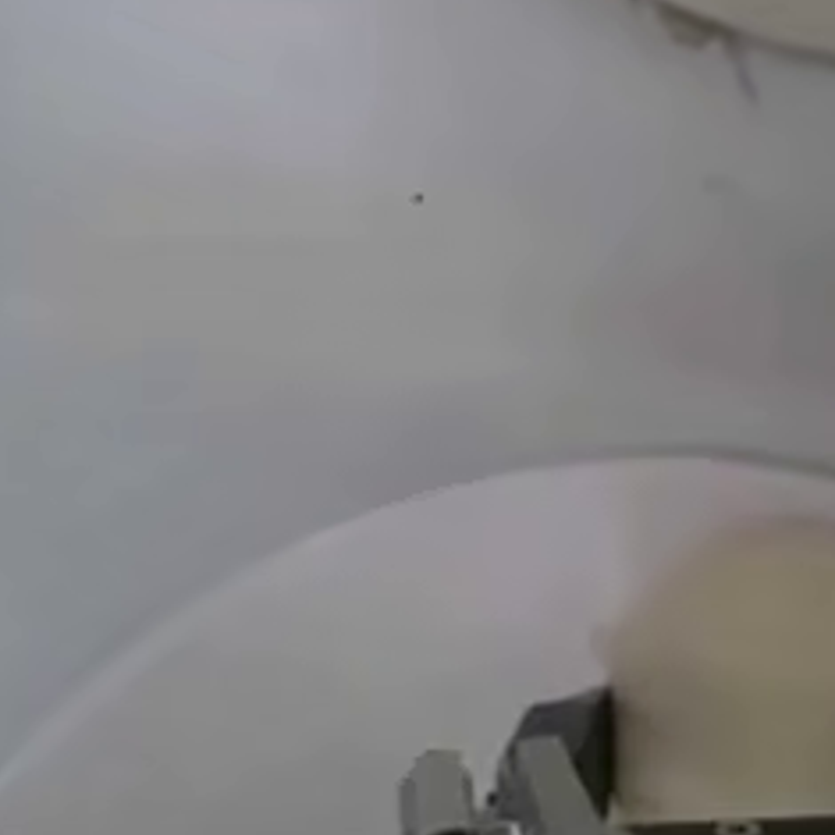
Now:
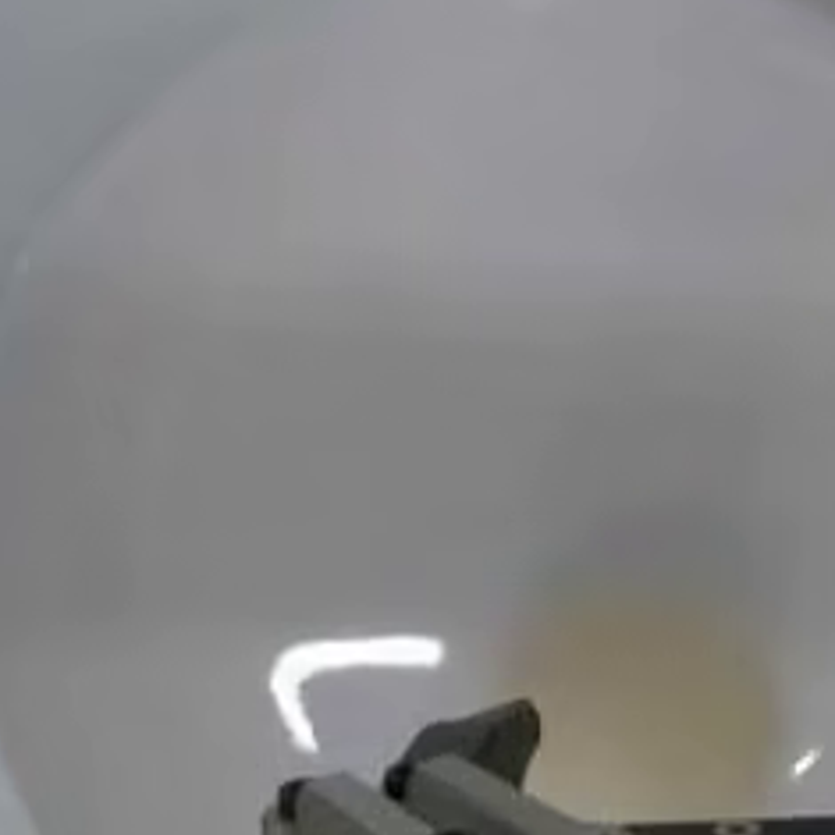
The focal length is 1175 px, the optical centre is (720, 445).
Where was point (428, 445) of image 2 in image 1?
out of view
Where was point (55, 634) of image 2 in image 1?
out of view
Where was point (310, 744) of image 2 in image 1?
out of view
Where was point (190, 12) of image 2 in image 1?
[119, 539]
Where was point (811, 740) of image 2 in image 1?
out of view
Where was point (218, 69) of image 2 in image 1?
[151, 621]
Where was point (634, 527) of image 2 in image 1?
out of view
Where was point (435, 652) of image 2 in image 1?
out of view
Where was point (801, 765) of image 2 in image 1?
out of view
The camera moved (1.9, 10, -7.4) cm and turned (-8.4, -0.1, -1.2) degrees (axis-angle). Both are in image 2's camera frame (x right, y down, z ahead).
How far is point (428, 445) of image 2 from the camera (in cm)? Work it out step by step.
Same point in image 1: out of view, so can't triangulate
Estimated depth: about 33.1 cm
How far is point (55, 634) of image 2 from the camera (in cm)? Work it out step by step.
Same point in image 1: out of view, so can't triangulate
Estimated depth: about 31.0 cm
